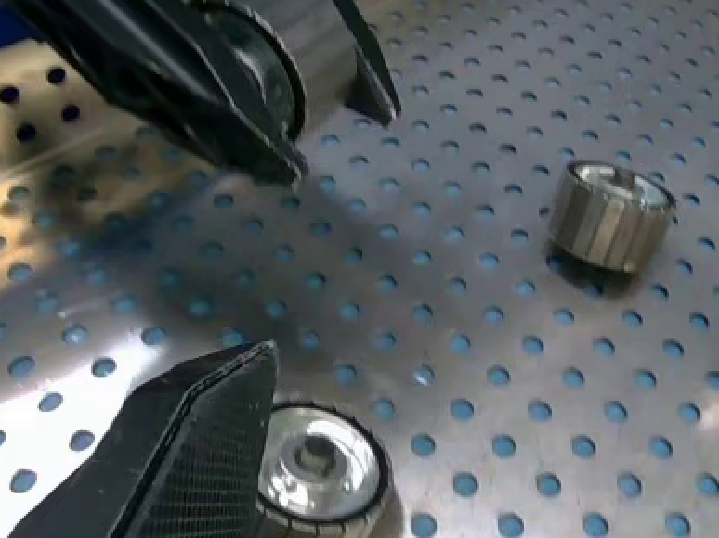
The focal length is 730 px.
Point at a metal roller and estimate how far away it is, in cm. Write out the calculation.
Pixel: (610, 216)
Edges: (556, 196), (662, 236)
Size in pixels = √((662 − 556)² + (236 − 196)²) = 113 px
Actual size ≈ 3.4 cm
Depth = focal length × actual size ÷ size in pixels = 730 × 3.4 ÷ 113 = 22.0 cm
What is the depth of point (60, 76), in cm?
23.3
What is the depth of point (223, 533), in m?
0.078
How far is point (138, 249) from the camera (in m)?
0.221
